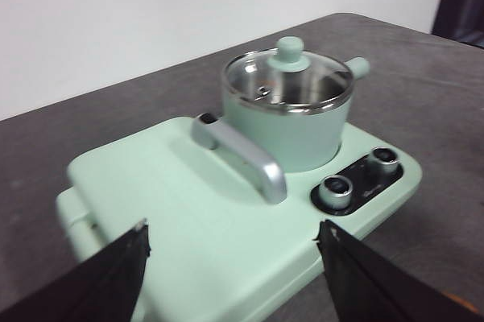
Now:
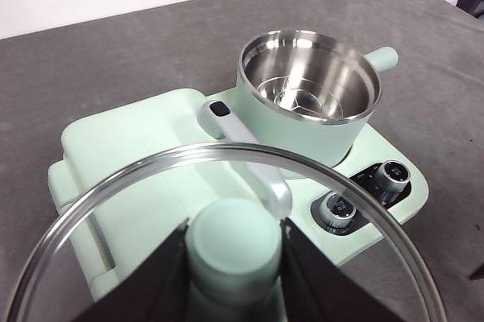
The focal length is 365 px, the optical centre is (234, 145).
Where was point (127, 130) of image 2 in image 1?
[127, 155]
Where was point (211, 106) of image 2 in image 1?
[200, 118]
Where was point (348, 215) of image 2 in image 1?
[346, 192]
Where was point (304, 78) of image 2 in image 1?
[284, 95]
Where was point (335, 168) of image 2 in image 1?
[328, 164]
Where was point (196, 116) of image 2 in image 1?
[190, 134]
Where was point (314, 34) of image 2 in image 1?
hidden
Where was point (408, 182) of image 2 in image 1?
[399, 163]
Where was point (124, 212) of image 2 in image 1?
[129, 218]
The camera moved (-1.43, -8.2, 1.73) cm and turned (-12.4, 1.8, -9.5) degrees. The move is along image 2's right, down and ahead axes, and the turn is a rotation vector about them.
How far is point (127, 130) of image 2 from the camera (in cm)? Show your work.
In image 1: (127, 155)
Lens distortion: small
Without the rotation = (127, 155) rotated by (12.4, -1.8, 9.5) degrees = (118, 56)
Disparity in y = 56 - 130 = -74 px
Pixels from centre = 56 - 145 = -89 px
Depth = (focal length * move down - pixels from centre * move ahead) / disparity = (365 * (-8.2) - (-89) * 1.73) / (-74) = (-2993 - (-153.97)) / (-74) = -2839.03 / (-74) = 38.4 cm
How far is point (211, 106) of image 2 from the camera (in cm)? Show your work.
In image 1: (200, 118)
Lens distortion: small
Without the rotation = (200, 118) rotated by (12.4, -1.8, 9.5) degrees = (199, 30)
Disparity in y = 30 - 106 = -76 px
Pixels from centre = 30 - 145 = -115 px
Depth = (focal length * move down - pixels from centre * move ahead) / disparity = (365 * (-8.2) - (-115) * 1.73) / (-76) = (-2993 - (-198.95)) / (-76) = -2794.05 / (-76) = 36.8 cm
